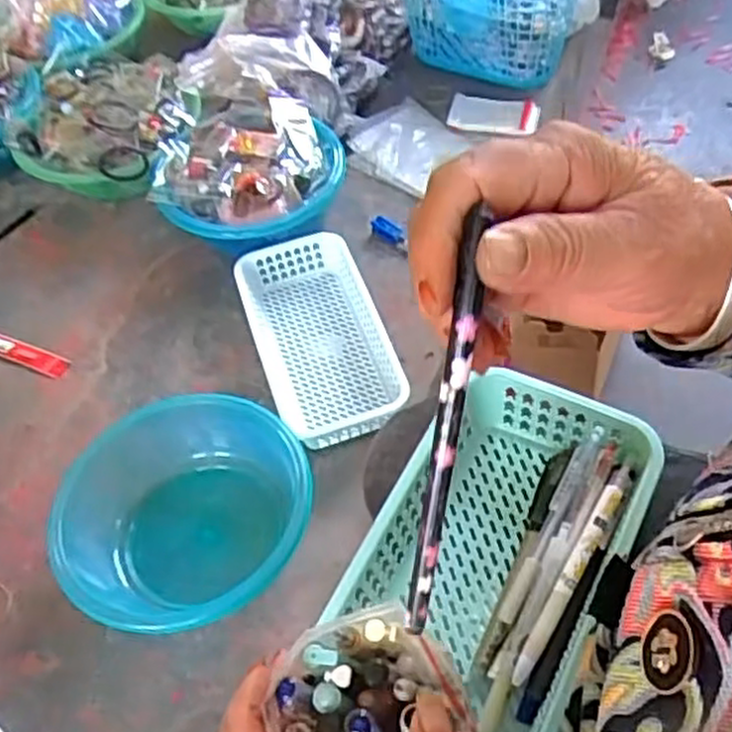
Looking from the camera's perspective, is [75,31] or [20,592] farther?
[75,31]

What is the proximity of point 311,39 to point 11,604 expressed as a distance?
0.813 m

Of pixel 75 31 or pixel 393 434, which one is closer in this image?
pixel 393 434

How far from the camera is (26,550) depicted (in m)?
0.768

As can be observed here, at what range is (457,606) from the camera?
424 millimetres

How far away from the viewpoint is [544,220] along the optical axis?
0.224 metres

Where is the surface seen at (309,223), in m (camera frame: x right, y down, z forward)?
(-0.064, -0.168, 0.932)

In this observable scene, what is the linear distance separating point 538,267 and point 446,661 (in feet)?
0.891

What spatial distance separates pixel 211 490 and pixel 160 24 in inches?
33.82

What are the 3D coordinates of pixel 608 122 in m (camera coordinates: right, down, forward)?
(0.439, -0.437, 1.356)

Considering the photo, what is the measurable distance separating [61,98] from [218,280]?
1.181 feet

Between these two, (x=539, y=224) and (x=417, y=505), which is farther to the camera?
(x=417, y=505)

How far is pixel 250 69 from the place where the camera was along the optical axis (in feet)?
3.536

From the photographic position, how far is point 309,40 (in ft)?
3.626

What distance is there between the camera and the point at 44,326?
955 mm

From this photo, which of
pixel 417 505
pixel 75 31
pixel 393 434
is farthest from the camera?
pixel 75 31

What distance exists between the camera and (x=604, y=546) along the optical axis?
40.3cm

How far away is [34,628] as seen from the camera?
2.357ft

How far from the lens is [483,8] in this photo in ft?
3.528

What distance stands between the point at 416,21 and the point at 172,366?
2.143ft

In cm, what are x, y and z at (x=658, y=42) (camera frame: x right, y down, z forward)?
(58.3, -64.1, 149.5)

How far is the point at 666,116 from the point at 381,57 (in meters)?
0.546

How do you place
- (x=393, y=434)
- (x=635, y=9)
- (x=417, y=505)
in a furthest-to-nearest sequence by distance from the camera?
1. (x=635, y=9)
2. (x=393, y=434)
3. (x=417, y=505)
